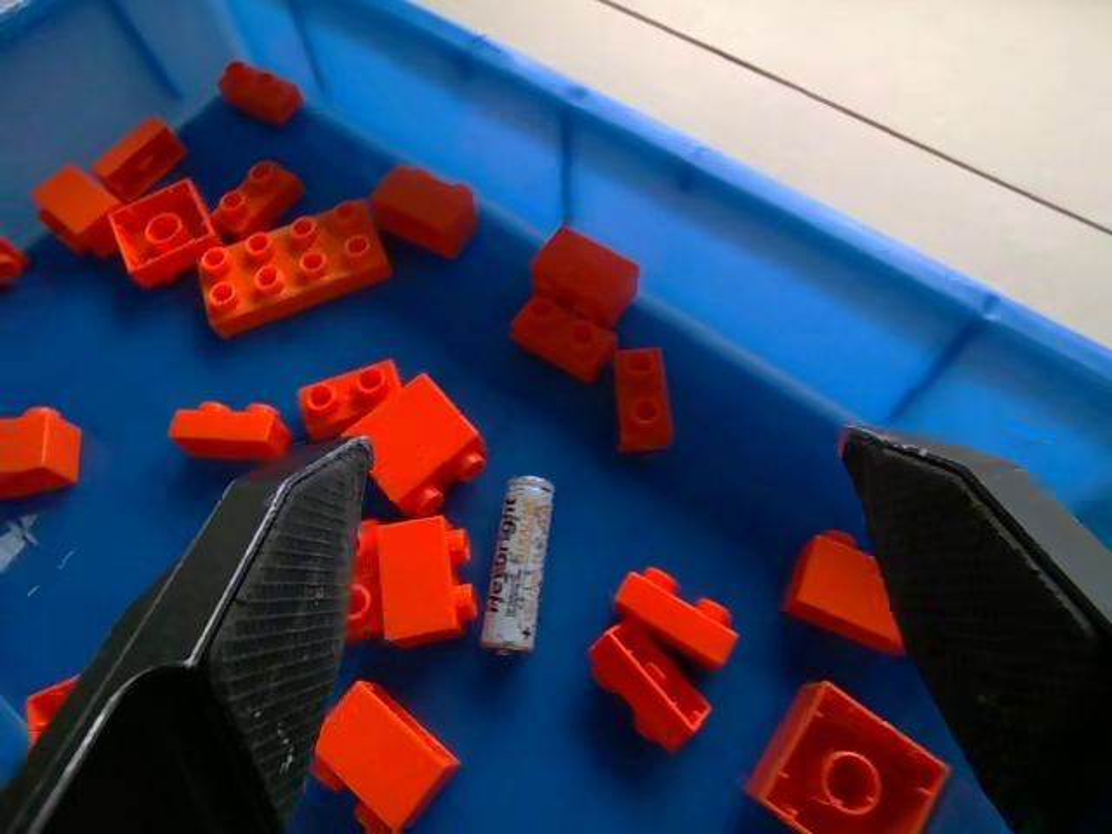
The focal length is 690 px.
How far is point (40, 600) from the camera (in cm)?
19.2
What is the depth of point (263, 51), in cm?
26.3
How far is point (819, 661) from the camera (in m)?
0.166
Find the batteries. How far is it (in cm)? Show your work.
Position in the image: (518, 563)
Endpoints: (505, 651), (534, 476)
Size in pixels = √((534 − 505)² + (651 − 476)²) = 177 px
Actual size ≈ 4.5 cm
Depth = focal length × actual size / size in pixels = 690 × 4.5 / 177 = 17.5 cm
